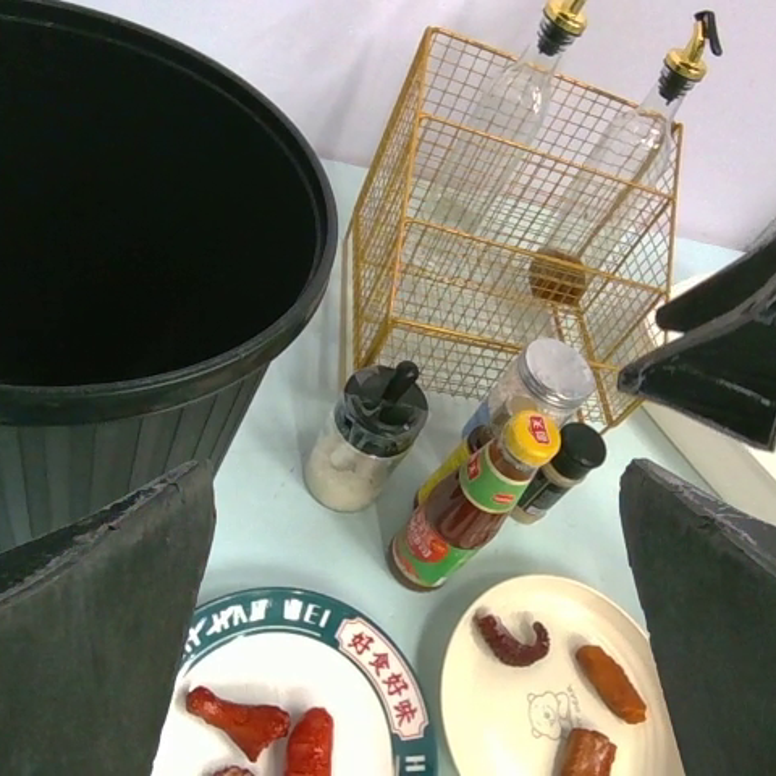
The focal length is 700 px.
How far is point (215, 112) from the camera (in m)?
0.36
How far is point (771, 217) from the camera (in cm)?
103.9
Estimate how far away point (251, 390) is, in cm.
32.1
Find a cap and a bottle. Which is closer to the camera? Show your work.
Cap: pixel (531, 429), depth: about 40.3 cm
Bottle: pixel (455, 524), depth: about 45.7 cm
Depths: 40.3 < 45.7
Closer: cap
